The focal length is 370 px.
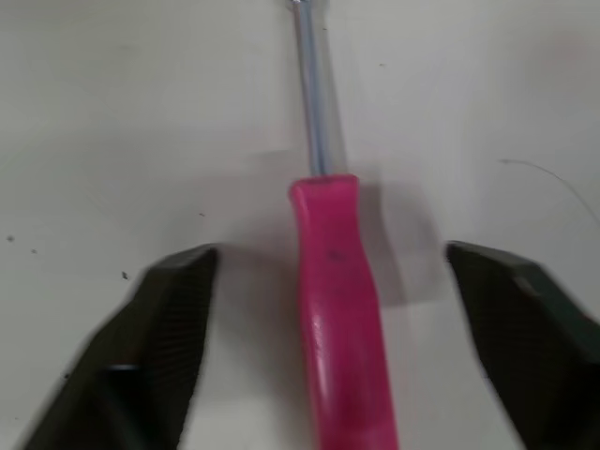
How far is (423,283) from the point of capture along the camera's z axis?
103 mm

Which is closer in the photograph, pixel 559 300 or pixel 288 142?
pixel 559 300

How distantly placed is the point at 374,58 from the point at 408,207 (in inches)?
1.83

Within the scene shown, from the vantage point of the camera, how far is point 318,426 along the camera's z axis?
86mm

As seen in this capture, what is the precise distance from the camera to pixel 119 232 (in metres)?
0.098

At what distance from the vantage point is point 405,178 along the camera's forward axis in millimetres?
107

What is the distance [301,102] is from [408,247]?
0.170 feet

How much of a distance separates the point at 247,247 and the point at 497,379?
0.066 meters

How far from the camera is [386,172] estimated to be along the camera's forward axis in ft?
0.350

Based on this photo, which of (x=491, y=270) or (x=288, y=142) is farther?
(x=288, y=142)

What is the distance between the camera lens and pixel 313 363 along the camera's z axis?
8.6 centimetres

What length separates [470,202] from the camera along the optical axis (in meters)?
0.108

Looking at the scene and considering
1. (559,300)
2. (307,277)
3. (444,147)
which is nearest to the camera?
(559,300)

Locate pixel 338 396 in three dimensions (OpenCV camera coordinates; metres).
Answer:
(0.009, 0.038, 0.083)

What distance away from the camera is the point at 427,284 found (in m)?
0.103

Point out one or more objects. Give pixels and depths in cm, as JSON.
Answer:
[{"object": "pink-handled screwdriver", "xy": [338, 319], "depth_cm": 8.6}]

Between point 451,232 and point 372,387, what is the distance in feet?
0.165

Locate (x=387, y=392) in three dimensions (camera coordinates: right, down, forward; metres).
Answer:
(0.021, 0.039, 0.087)
